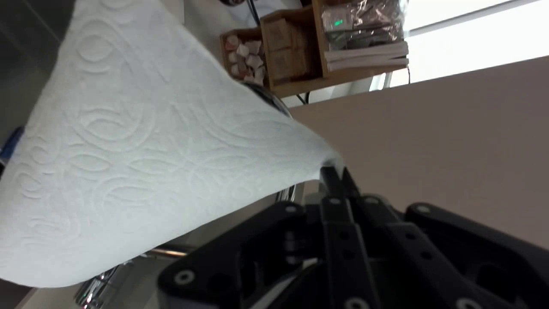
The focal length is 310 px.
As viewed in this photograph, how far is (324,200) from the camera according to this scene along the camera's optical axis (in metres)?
0.128

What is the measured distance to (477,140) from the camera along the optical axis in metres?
0.538

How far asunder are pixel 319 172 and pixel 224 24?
29.83 inches

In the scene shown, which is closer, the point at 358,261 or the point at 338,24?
the point at 358,261

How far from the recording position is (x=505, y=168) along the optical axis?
0.497 meters

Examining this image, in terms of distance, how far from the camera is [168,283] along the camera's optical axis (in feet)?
0.270

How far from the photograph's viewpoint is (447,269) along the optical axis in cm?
8.1

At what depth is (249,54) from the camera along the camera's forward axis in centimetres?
79.6

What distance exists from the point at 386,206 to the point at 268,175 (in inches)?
2.66

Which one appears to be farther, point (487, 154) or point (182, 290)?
point (487, 154)

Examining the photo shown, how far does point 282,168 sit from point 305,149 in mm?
16

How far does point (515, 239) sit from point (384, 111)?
0.573 metres

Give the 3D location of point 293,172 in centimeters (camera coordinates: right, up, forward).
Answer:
(0.9, -0.9, 17.1)

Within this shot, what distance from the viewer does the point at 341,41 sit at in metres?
0.669

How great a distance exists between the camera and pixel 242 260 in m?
0.095

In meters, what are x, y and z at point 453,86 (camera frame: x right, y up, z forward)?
(0.338, 0.133, 0.603)

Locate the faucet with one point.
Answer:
[270,98]

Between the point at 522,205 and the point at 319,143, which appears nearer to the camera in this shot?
the point at 319,143

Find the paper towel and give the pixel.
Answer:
(159, 159)
